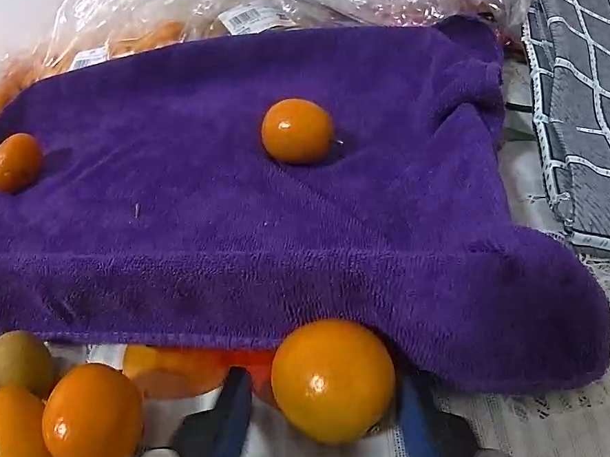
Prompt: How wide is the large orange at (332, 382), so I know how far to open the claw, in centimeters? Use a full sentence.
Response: The physical width of the large orange at (332, 382) comes out to 3.3 centimeters.

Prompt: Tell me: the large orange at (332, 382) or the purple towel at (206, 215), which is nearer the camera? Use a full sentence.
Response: The nearer to the camera, of the large orange at (332, 382) and the purple towel at (206, 215), is the large orange.

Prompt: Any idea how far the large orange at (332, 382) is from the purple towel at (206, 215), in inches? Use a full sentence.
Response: Between the large orange at (332, 382) and the purple towel at (206, 215), the distance is 4.3 inches.

